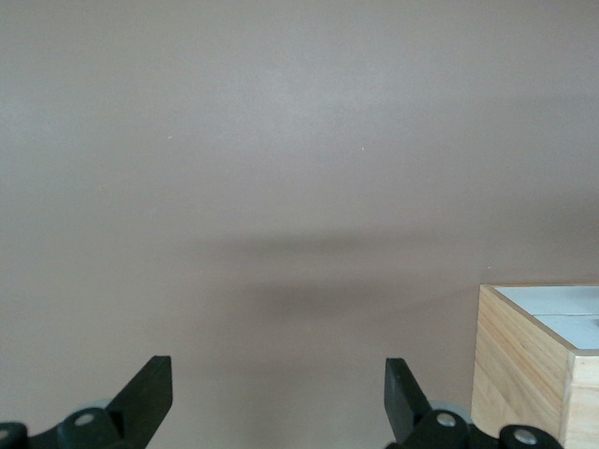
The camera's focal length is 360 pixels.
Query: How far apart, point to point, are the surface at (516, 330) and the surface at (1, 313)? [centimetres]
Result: I'd say 75.4 centimetres.
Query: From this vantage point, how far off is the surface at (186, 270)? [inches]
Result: That's 21.6 inches.
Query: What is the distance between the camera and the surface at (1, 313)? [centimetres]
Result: Its depth is about 57.4 centimetres.
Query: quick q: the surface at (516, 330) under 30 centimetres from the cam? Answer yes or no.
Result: No.
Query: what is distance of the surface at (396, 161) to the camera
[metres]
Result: I'd say 0.508 metres.
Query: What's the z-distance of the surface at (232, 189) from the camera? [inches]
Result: Roughly 20.6 inches from the viewpoint.
